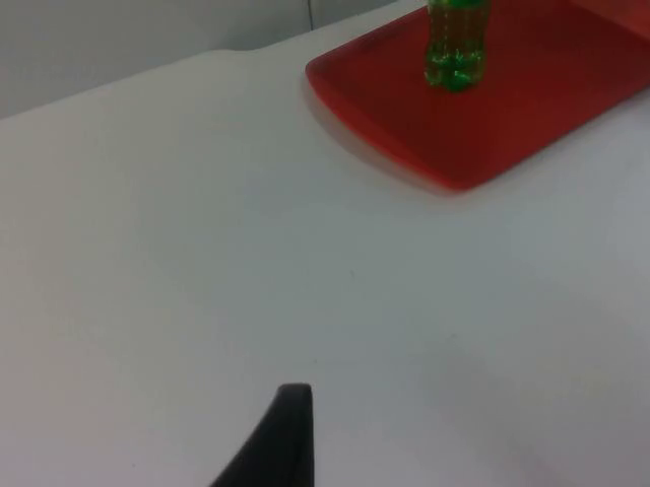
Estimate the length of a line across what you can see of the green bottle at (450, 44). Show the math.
True size ≈ 5.3 cm
Endpoints: (429, 43), (483, 46)
Apparent size = √((483 − 429)² + (46 − 43)²) = 54 px
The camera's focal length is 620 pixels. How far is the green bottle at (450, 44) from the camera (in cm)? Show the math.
Depth = focal length × true size / apparent size = 620 × 5.3 / 54 = 60.9 cm
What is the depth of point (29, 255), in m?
0.55
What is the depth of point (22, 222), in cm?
57.9
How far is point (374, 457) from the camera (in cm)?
40.8
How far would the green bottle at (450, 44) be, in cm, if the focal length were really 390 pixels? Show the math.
Depth = focal length × true size / apparent size = 390 × 5.3 / 54 = 38.3 cm
